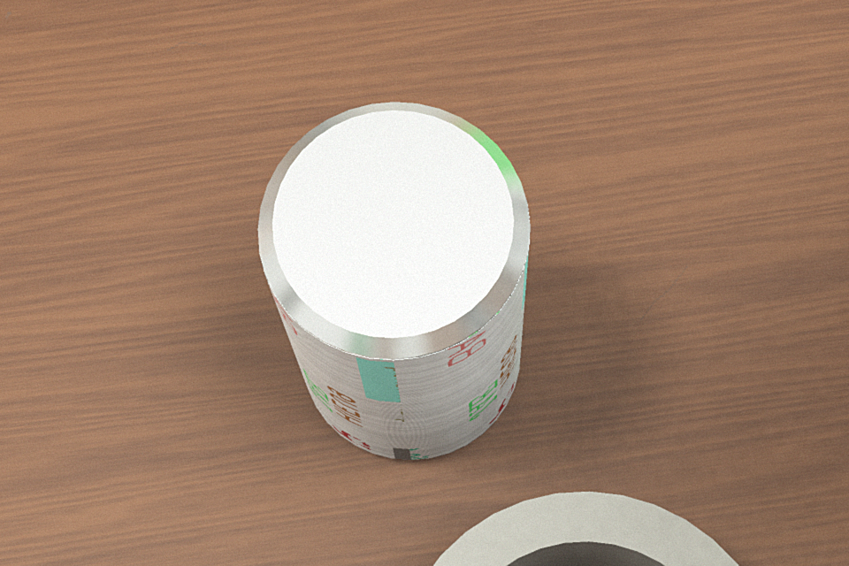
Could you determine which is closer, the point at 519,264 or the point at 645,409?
the point at 519,264

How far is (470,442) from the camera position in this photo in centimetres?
52.6

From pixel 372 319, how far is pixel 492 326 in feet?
0.101

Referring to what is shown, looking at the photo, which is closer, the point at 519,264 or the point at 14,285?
the point at 519,264

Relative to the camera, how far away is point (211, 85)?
0.570 m

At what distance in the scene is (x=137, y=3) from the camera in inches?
22.83

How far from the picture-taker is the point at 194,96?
22.39 inches

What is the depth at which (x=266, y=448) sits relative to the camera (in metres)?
0.533

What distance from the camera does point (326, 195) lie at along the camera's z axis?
42.6cm

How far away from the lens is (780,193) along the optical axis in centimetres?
55.3

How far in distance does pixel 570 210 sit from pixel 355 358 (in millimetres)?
150

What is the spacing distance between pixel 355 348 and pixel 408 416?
0.196ft

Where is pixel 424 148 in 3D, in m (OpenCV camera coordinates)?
(0.000, -0.033, 0.429)

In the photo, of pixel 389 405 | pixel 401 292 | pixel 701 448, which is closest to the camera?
pixel 401 292

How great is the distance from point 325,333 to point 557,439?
13.4cm

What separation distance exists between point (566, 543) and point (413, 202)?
11.0 centimetres

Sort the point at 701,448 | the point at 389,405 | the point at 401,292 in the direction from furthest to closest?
the point at 701,448
the point at 389,405
the point at 401,292

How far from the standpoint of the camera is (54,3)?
22.86 inches

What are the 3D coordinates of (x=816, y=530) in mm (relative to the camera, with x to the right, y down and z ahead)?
(116, 73, 520)

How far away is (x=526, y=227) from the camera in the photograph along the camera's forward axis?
426mm

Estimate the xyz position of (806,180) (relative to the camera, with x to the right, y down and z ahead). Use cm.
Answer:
(12.0, -3.2, 55.4)

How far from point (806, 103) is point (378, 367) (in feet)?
0.672

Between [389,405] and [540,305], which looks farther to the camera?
[540,305]
